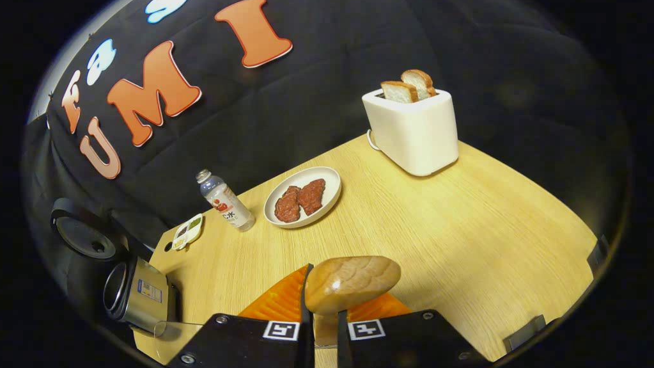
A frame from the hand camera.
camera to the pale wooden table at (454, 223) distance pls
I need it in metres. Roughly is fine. 0.27 metres
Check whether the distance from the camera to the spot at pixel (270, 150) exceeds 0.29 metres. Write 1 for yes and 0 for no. 1
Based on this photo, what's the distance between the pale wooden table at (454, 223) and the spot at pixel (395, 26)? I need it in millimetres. 698 millimetres
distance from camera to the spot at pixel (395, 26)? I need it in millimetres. 463 millimetres
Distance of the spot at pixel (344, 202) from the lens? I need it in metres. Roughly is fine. 0.43 metres
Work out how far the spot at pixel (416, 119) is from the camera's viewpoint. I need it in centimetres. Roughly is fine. 29 centimetres
